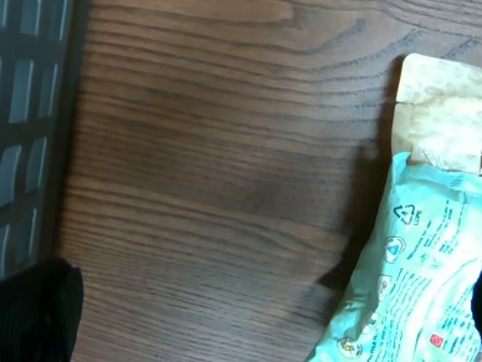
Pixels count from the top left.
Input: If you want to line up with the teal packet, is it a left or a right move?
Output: Right for the teal packet.
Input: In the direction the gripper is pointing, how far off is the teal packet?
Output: The teal packet: 0.074 m.
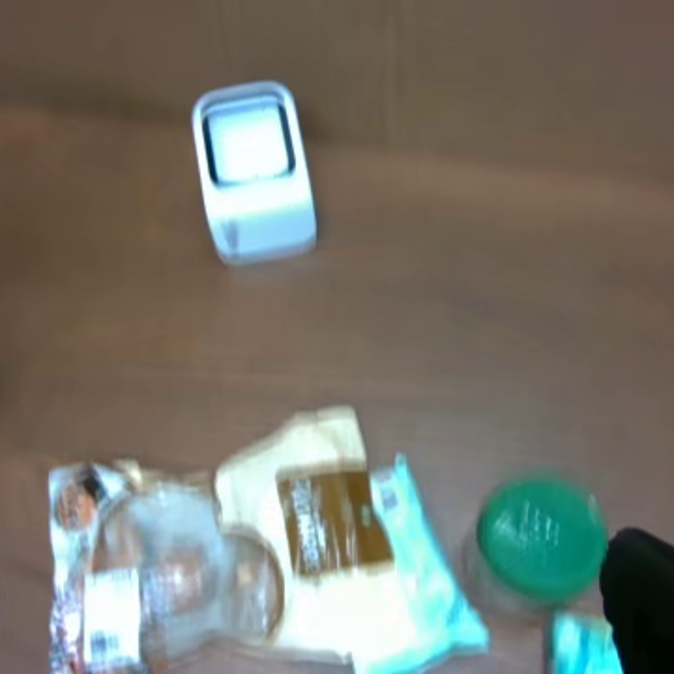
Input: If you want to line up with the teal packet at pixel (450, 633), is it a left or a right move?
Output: Right for the teal packet at pixel (450, 633).
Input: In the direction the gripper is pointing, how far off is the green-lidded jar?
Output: The green-lidded jar: 0.175 m.
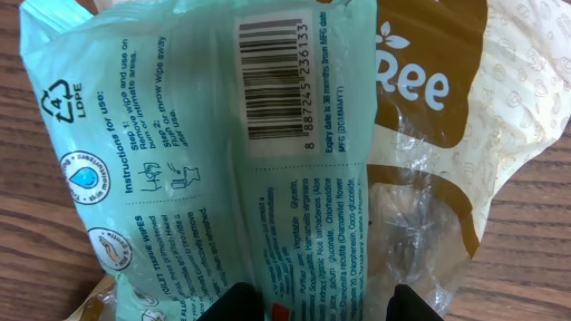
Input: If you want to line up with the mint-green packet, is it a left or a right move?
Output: Left for the mint-green packet.
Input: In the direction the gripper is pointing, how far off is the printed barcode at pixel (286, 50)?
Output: The printed barcode: 0.005 m.
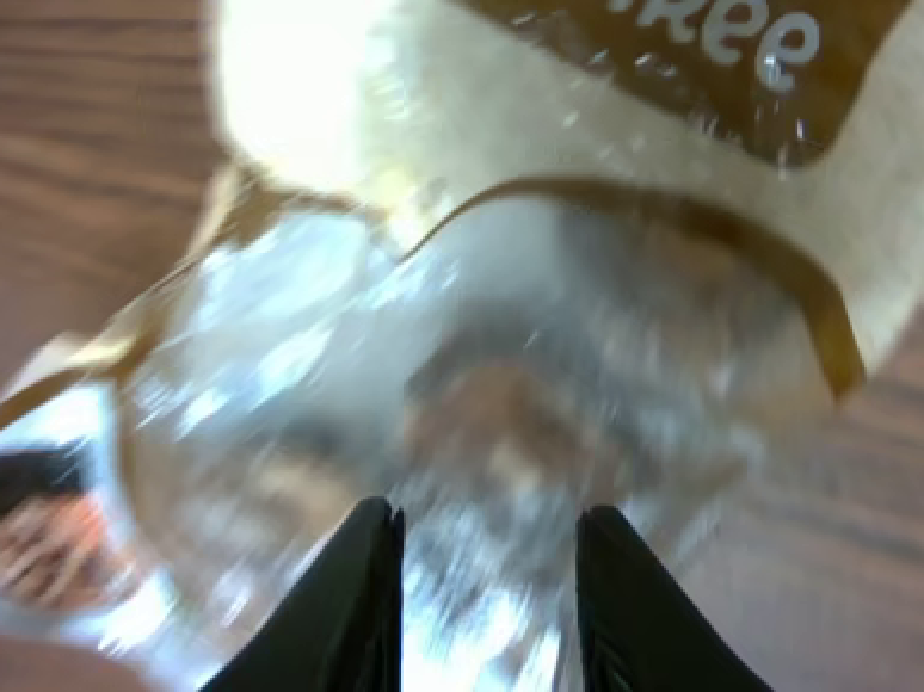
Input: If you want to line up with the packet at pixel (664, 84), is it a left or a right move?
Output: Right for the packet at pixel (664, 84).
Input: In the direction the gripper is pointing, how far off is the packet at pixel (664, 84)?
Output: The packet at pixel (664, 84): 0.060 m.
